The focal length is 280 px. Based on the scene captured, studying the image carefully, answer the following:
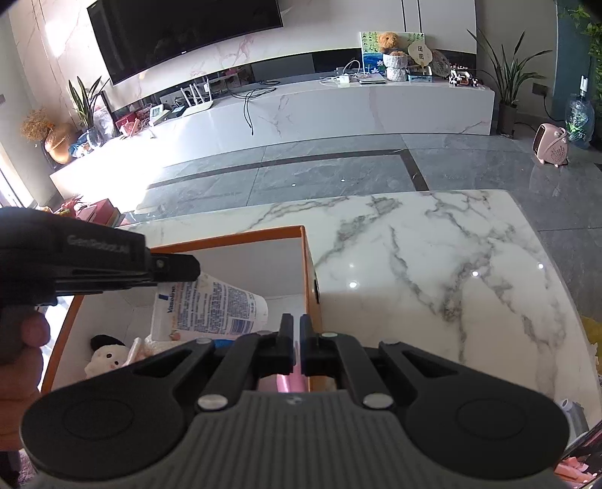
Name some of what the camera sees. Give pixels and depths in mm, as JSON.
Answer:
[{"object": "small white plush doll", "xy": [109, 356], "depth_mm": 258}, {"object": "white lotion tube", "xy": [211, 309], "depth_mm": 176}, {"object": "orange-rimmed box", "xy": [307, 263], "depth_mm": 242}, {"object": "white marble table", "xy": [433, 263], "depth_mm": 353}]

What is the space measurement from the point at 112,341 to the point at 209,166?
1.438 metres

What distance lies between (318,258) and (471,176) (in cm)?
110.9

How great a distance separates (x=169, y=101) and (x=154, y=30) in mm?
544

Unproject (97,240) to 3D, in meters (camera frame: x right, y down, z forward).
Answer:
(-0.075, -0.005, 0.087)

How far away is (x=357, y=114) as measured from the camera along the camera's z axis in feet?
4.584

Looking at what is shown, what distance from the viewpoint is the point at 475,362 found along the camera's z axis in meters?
0.252

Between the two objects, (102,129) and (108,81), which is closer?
(108,81)

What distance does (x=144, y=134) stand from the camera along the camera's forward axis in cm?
150.3

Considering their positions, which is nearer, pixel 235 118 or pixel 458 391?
pixel 458 391

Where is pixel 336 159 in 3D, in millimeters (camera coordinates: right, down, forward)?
(194, -460, 1337)

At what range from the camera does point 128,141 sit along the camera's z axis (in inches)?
59.94

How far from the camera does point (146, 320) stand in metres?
0.366

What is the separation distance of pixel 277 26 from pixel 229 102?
52.6cm

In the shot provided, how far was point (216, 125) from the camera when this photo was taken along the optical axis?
4.864ft

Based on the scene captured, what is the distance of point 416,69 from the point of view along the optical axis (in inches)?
48.93

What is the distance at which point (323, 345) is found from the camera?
9.4cm

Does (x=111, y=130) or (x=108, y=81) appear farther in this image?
(x=111, y=130)
